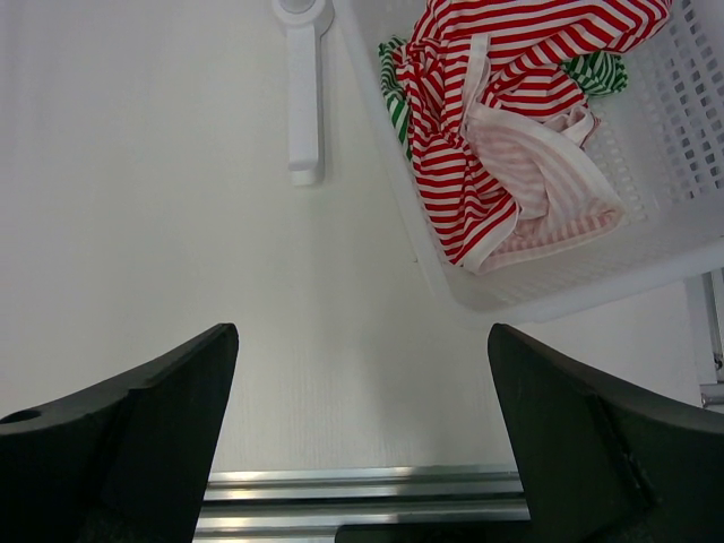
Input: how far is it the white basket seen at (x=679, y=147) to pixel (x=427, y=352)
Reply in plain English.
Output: Taking depth into account, the white basket seen at (x=679, y=147) and pixel (x=427, y=352) are 27.7cm apart.
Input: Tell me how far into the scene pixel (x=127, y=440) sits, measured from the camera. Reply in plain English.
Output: The distance between the camera and pixel (x=127, y=440) comes out to 8.2cm.
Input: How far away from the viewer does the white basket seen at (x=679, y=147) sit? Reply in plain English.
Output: The picture puts the white basket seen at (x=679, y=147) at a depth of 37.0cm.
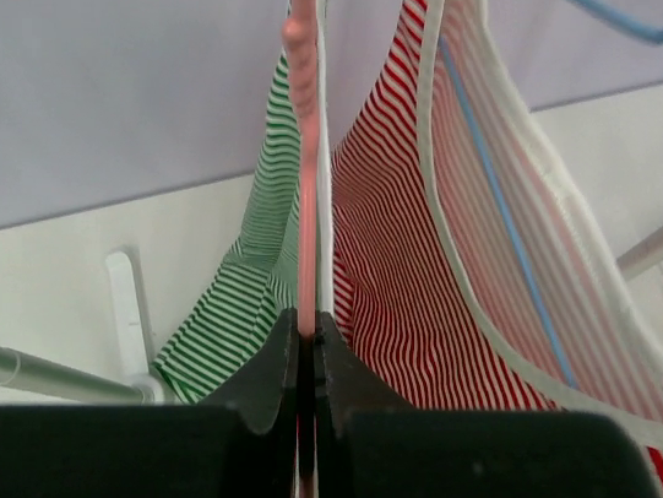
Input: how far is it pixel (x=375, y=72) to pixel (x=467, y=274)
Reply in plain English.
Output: Taking depth into account, pixel (x=375, y=72) and pixel (x=467, y=274) are 29.6cm apart.
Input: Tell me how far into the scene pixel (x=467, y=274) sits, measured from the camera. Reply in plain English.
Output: The distance between the camera and pixel (x=467, y=274) comes out to 30.6cm.
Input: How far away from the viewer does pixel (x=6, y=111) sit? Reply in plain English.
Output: The picture puts pixel (x=6, y=111) at a depth of 44.3cm.
